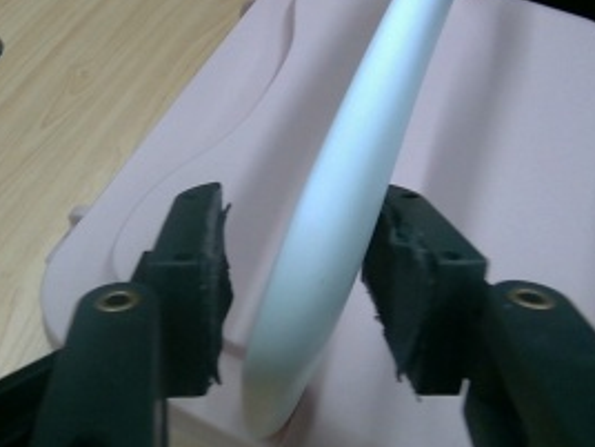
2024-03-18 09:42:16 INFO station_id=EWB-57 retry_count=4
Question: Report the depth difference of the pink lid @ (505, 136) with respect to the surface at (258, 216). (in centimetres) A rough figure will do. Return JSON.
Answer: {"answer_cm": 3}

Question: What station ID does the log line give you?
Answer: The station ID is EWB-57.

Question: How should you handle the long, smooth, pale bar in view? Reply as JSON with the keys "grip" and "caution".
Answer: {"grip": "close the fingers evenly on its two long sides", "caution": "use gentle pressure, as the smooth surface may slip"}

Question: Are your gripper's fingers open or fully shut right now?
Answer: My fingers are open, with a gap between them.

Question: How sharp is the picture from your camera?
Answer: The picture is rather soft and blurry, with little fine detail.

